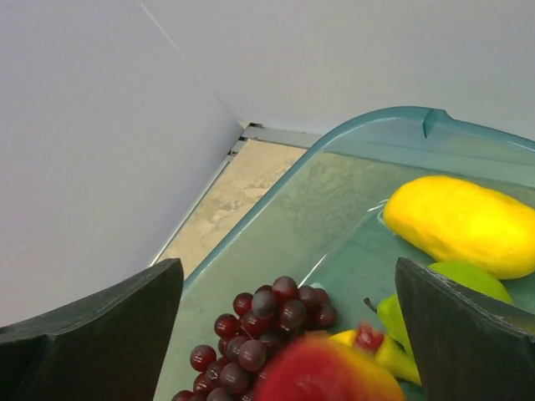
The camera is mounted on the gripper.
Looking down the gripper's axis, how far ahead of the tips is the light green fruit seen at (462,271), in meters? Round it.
Approx. 0.04 m.

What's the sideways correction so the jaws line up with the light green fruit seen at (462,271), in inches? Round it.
4 in right.

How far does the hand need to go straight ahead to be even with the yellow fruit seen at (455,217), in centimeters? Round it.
The yellow fruit seen at (455,217): 8 cm.

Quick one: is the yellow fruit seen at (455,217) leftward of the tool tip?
no

